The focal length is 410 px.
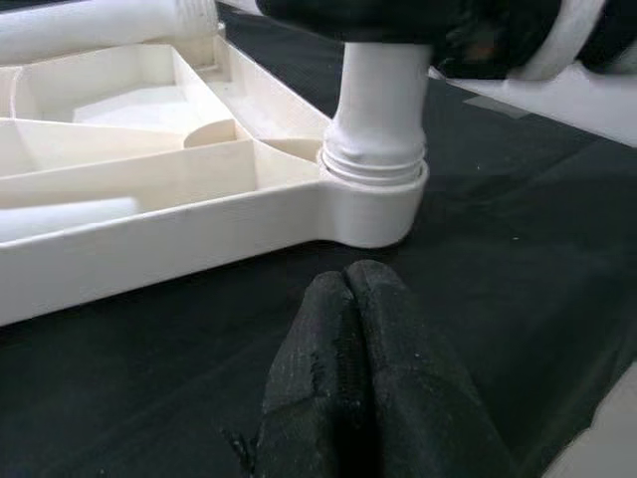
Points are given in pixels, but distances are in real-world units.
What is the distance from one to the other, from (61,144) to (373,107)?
7.17 inches

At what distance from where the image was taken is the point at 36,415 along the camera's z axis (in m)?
0.140

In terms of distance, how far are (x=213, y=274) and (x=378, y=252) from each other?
3.38 inches

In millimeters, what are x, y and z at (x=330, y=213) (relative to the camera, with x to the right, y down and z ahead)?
(4, -13, 199)

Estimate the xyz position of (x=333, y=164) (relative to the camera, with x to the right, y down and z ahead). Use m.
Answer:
(0.006, -0.035, 0.189)

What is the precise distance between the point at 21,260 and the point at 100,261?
26 millimetres

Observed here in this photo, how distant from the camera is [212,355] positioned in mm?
163

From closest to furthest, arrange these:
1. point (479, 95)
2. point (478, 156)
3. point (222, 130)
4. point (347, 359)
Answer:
point (347, 359), point (222, 130), point (478, 156), point (479, 95)

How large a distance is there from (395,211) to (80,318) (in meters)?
0.152

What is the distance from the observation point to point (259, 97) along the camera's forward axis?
343 mm

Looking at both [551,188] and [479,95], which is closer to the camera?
[551,188]

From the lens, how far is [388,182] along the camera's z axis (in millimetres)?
190

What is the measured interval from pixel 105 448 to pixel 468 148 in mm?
312

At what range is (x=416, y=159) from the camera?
7.54 inches

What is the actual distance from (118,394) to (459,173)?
0.253m

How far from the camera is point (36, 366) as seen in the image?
0.506 ft

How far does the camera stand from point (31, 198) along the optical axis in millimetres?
181

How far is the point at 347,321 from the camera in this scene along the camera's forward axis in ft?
0.235

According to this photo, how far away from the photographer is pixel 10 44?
1.052 ft

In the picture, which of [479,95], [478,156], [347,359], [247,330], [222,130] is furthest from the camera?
[479,95]

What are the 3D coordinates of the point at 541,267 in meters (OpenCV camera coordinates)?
(0.119, 0.015, 0.216)

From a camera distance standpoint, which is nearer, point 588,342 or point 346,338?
point 346,338

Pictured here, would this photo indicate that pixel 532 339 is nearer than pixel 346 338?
No
